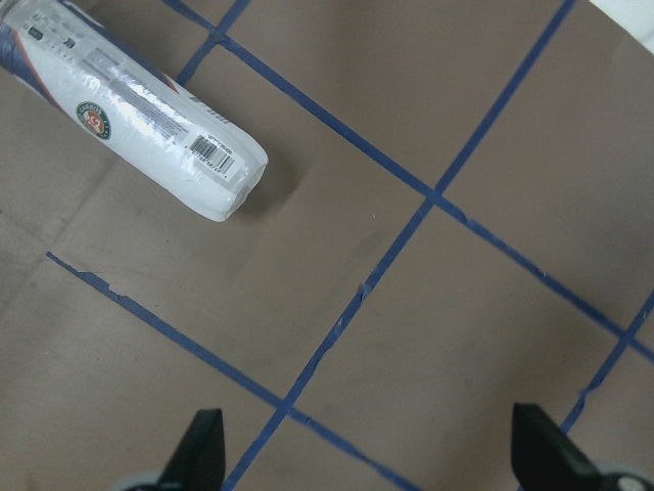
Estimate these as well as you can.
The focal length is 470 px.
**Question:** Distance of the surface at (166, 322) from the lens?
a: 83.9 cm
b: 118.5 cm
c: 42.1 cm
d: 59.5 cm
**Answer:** c

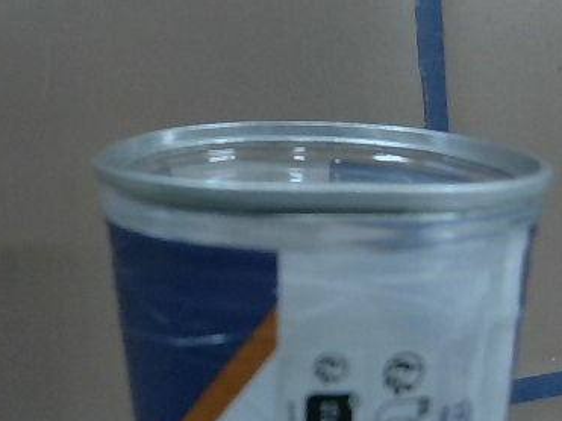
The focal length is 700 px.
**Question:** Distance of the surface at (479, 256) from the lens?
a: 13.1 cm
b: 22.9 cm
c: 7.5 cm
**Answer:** a

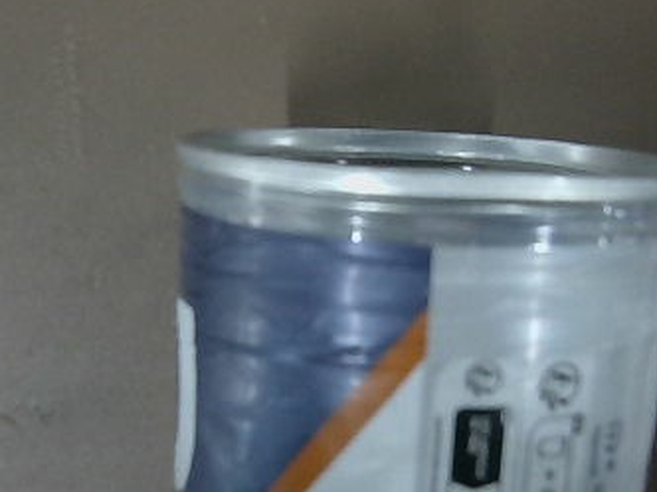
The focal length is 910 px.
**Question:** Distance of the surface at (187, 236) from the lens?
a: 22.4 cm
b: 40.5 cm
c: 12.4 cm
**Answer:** c

